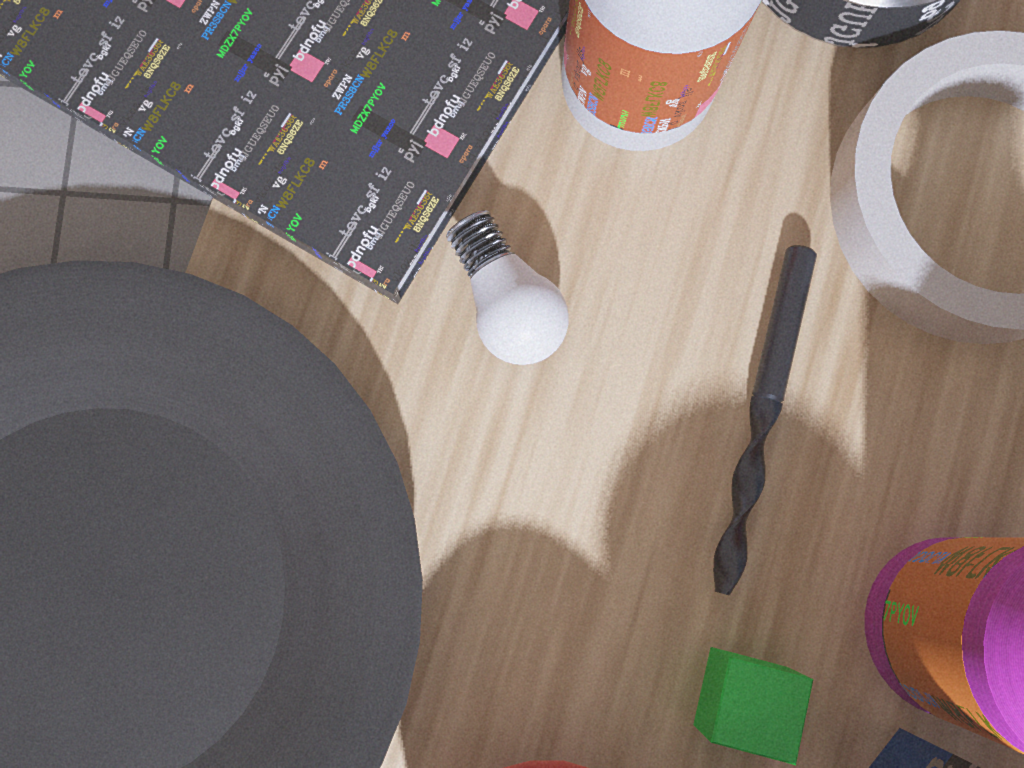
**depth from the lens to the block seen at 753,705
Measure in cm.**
28.4 cm

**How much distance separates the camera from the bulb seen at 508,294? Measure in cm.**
30.1 cm

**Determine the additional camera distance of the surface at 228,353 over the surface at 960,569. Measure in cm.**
4.6 cm

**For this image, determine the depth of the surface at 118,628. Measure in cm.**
30.9 cm

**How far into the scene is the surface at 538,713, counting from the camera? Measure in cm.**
31.0 cm

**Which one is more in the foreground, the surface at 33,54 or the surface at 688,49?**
the surface at 688,49

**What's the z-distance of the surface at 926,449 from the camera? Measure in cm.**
32.3 cm

